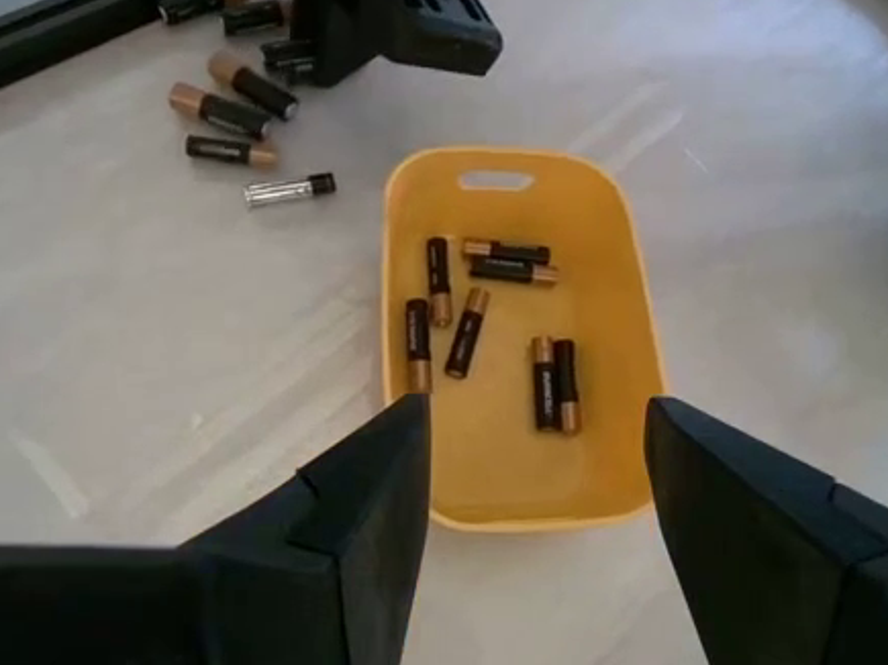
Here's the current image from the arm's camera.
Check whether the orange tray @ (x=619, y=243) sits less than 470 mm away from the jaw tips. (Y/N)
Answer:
Y
